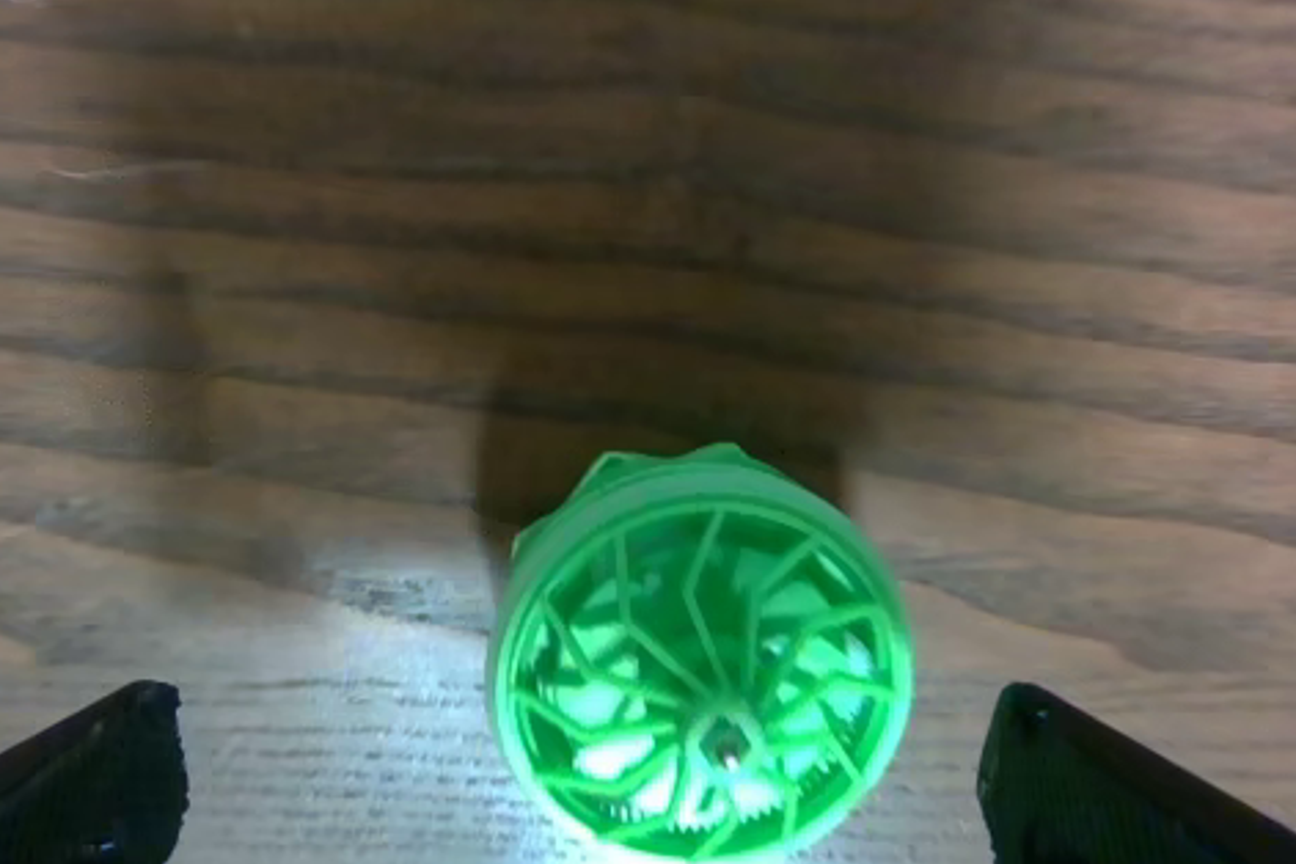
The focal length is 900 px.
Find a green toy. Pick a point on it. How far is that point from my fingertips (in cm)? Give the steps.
Where the fingertips would meet: pixel (562, 733), depth ≈ 9.5 cm
Green toy: pixel (703, 667), depth ≈ 9.8 cm
Forward = object depth - fingertip depth = 9.8 - 9.5 = 0.3 cm
Right of the fingertips ≈ 1.5 cm
Down from the fingertips ≈ -0.6 cm
Total distance = √(forward² + right² + down²) = √(0.3² + 1.5² + (-0.6)²) = 1.6 cm
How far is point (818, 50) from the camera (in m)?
0.115
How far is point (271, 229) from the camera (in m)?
0.118
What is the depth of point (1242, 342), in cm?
12.4
